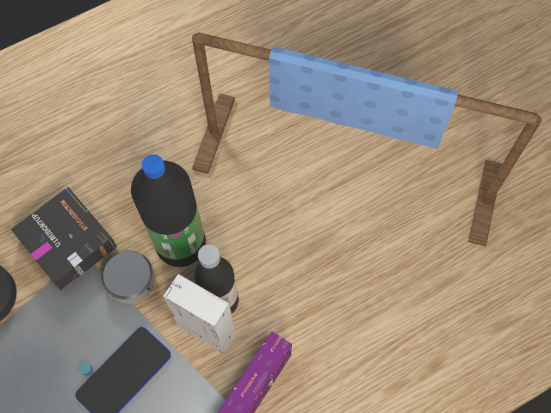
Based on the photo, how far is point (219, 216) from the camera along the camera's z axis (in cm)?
137.3

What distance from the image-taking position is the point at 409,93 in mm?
1112

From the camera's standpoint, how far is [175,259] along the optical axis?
1302 mm

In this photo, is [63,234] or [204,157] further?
[204,157]

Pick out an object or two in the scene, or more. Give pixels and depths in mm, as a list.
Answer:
- bottle [216, 275]: 1145 mm

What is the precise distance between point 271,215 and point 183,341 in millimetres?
265

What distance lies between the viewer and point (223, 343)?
1235mm

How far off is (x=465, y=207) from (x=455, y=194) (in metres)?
0.03

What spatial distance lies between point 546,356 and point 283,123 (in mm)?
606

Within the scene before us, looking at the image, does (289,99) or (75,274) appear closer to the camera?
(289,99)

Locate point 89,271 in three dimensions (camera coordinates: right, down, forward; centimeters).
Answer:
(-31.7, 11.1, 133.4)

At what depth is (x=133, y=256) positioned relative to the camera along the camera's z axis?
1.31m

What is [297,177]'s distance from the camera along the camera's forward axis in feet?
4.60

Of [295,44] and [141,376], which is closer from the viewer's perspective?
[141,376]

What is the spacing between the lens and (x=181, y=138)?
143.4 cm

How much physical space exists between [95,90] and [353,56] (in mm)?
492

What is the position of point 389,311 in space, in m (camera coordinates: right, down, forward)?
(0.190, 0.175, 1.304)

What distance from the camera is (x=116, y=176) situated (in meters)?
1.41
